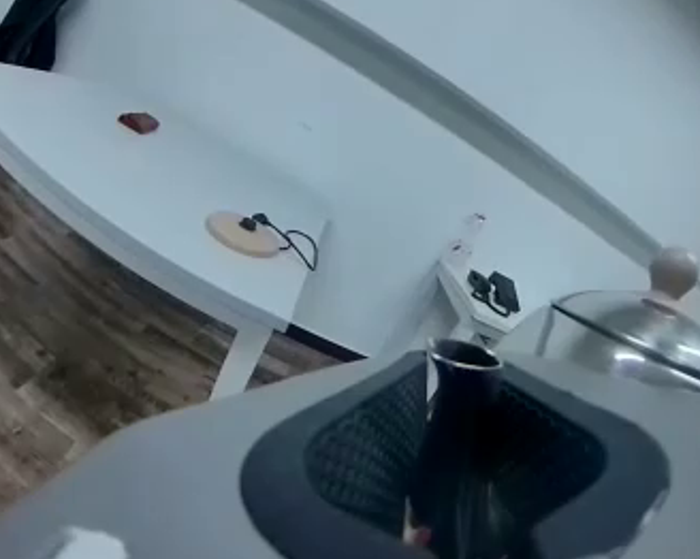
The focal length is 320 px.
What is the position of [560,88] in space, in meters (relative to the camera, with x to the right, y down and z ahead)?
(0.898, -0.836, 1.041)

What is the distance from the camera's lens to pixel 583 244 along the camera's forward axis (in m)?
1.461

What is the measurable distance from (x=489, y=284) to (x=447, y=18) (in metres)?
1.148

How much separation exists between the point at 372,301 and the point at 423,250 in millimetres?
371

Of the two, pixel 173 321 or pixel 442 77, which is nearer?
pixel 442 77

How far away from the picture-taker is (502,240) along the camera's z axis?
148.3cm

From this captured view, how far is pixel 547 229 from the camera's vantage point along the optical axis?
1.442m

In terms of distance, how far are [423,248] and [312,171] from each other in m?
0.632

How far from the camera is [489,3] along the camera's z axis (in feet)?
3.068

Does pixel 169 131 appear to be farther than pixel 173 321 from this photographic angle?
No

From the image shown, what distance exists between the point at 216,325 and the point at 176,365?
0.334m

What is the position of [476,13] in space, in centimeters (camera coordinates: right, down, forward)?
(45.9, -109.0, 96.2)

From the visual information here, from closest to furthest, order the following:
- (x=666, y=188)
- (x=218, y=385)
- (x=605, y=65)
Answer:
(x=218, y=385) → (x=605, y=65) → (x=666, y=188)

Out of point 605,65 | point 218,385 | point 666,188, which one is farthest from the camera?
point 666,188

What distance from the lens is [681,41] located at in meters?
0.813

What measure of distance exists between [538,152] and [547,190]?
27.3cm

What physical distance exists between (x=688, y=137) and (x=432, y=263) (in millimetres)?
1701

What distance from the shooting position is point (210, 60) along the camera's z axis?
125.7 centimetres

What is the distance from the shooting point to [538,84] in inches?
41.23

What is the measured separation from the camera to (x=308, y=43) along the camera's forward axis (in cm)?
119.6

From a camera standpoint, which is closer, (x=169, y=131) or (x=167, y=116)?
(x=169, y=131)

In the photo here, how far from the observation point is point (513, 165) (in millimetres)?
1326

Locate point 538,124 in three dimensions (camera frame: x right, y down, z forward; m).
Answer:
(0.799, -0.664, 1.116)
